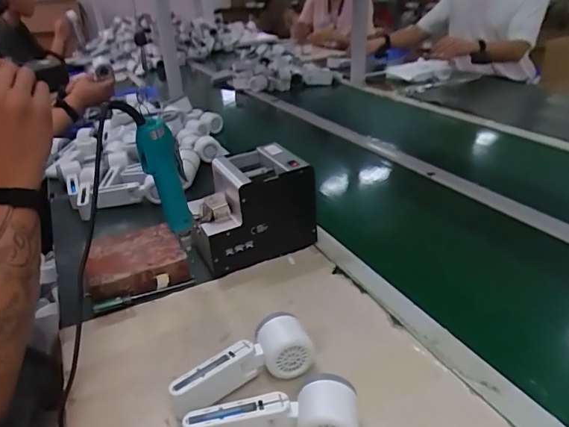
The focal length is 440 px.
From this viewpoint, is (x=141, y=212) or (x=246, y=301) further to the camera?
(x=141, y=212)

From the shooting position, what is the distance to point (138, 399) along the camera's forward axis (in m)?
0.477

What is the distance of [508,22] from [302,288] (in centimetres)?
137.2

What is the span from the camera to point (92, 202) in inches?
32.81

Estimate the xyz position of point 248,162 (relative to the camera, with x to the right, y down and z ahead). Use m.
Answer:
(-0.060, -0.084, 0.727)

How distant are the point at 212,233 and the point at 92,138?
1.920ft

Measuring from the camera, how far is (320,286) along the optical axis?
64.0cm

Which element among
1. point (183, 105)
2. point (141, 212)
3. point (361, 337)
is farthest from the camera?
point (183, 105)

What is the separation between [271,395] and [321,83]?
1289 mm

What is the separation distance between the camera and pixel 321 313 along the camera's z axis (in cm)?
60.3

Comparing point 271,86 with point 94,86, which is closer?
point 94,86

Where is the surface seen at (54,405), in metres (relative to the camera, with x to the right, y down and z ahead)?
(-0.359, 0.300, 0.662)

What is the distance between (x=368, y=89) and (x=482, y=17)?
50.6 centimetres

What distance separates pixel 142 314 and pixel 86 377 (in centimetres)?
11.5

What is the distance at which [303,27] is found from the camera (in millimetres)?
2019

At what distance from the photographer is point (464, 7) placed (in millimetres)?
1625

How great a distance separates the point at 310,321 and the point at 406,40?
4.768ft

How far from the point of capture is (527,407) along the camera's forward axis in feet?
1.523

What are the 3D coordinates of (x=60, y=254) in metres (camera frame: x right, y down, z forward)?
(-0.395, 0.073, 0.748)

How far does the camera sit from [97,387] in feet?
1.603

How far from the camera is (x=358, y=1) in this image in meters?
1.432

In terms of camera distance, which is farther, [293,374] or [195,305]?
[195,305]

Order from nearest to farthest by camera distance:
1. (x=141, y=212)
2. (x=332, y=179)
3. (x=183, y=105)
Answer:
(x=141, y=212) < (x=183, y=105) < (x=332, y=179)
